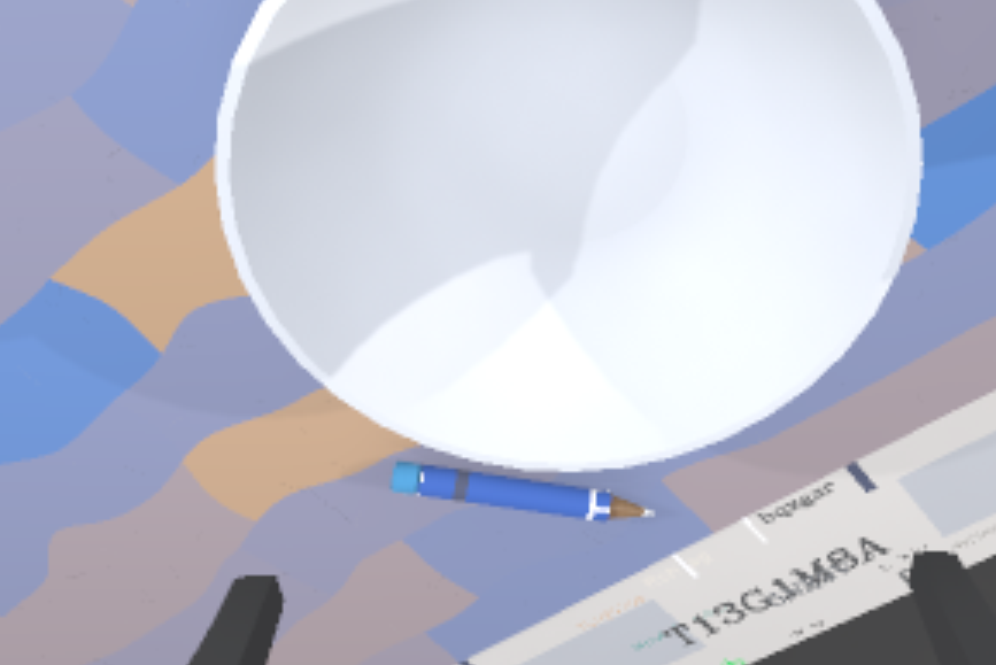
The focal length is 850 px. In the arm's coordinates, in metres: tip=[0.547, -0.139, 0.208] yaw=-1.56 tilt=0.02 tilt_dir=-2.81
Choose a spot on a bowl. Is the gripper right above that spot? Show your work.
Bowl: at (570, 156)
Going straight down, the gripper lands at: (575, 149)
Gap right in the picture ≈ -0.001 m
Gap up in the picture ≈ -0.002 m
Picture right, in the arm's axes = (cos(yaw), sin(yaw)) = (cos(-1.56), sin(-1.56)) = (0.011, -1.000)
Picture up, in the arm's axes = (-sin(yaw), cos(yaw)) = (1.000, 0.011)
Move = gap right * picture right + gap up * picture up = -0.001 * (0.011, -1.000) + (-0.002) * (1.000, 0.011) = (-0.002, 0.001) m
New position = tip + move = (0.547, -0.139) + (-0.002, 0.001) = (0.545, -0.138) m
Distance to move = sqrt((-0.002)^2 + 0.001^2) = 0.002 m
Lined up (within 0.02 m)? 0.002 < 0.02, so yes
